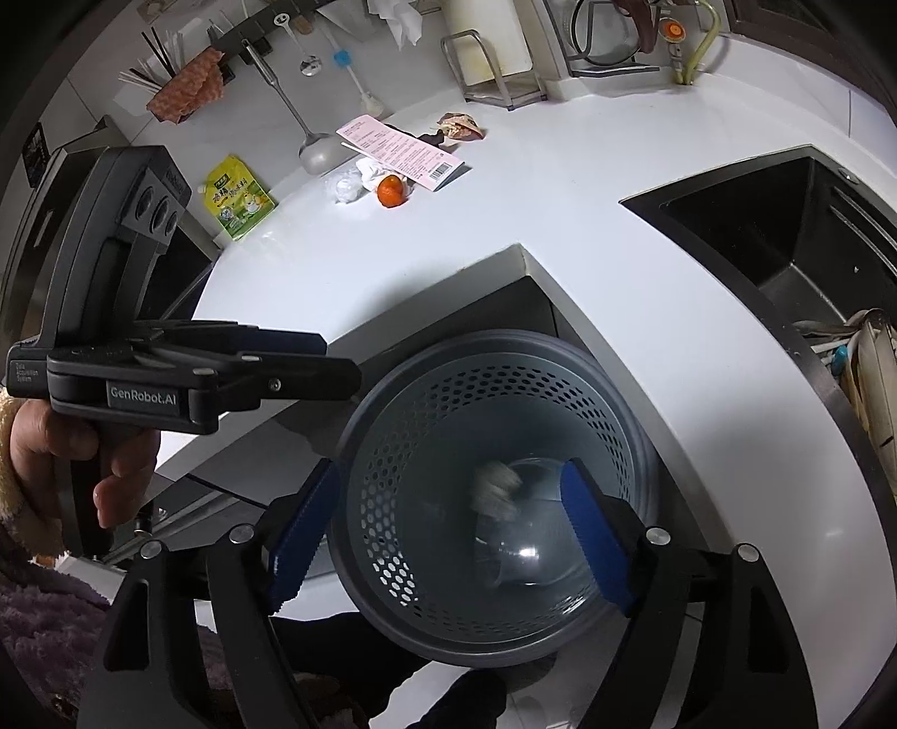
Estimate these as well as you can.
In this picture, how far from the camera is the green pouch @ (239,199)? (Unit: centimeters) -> 57.6
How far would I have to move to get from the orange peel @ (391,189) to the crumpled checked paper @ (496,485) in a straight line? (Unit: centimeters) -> 39.0
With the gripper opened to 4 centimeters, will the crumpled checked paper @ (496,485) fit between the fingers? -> Nope.
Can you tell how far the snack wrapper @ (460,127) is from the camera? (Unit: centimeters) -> 38.5
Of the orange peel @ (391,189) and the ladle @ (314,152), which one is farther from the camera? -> ladle
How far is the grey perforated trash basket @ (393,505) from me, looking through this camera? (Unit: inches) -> 13.5
